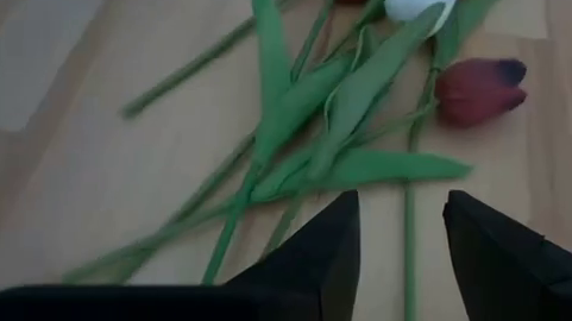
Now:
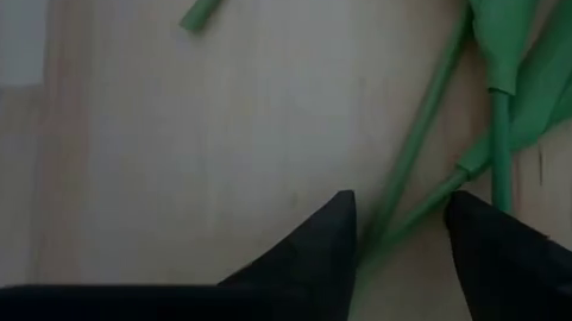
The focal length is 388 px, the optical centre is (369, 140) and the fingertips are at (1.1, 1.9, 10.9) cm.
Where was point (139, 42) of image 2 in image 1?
[93, 117]
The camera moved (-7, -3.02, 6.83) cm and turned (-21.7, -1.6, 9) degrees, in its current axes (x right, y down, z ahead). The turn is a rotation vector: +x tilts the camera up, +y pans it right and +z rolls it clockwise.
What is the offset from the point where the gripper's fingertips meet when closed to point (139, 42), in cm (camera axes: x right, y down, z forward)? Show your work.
Match in image 1: (93, 117)
Lens distortion: small
Corrected for the turn = (93, 117) rotated by (21.7, 1.6, -9) degrees = (77, 9)
Parallax in x = 77 − 139 = -62 px
Pixels from centre = 77 − 369 = -292 px
Depth = (focal length × move right − pixels from centre × move ahead) / parallax = (388 × (-7) − (-292) × 6.83) / (-62) = (-2716 − (-1994.36)) / (-62) = -721.64 / (-62) = 11.6 cm
Right of the camera = (x − centre x) × depth / focal length = (139 − 369) × 11.6 / 388 = -6.9 cm
Down from the camera = (y − centre y) × depth / focal length = (42 − 140) × 11.6 / 388 = -2.9 cm
Offset = (right, down, depth) − fingertips = (-6.9, -2.9, 11.6) − (1.1, 1.9, 10.9) = (-8.0, -4.8, 0.7) cm
Between the fingers? no
